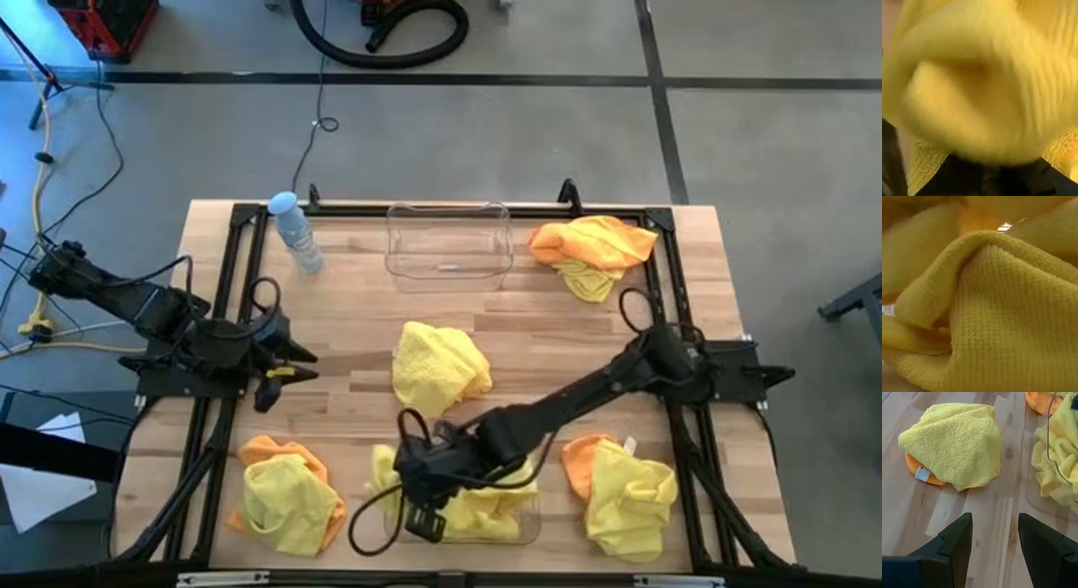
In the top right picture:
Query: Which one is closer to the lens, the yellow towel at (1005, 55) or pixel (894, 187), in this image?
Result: the yellow towel at (1005, 55)
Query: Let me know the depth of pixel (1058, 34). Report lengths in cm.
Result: around 8.0 cm
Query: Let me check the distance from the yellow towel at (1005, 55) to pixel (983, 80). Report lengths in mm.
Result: around 11 mm
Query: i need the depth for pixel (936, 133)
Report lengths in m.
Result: around 0.080 m
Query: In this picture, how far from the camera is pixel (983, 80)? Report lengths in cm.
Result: around 8.1 cm
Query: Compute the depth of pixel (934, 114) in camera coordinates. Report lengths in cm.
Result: around 7.9 cm
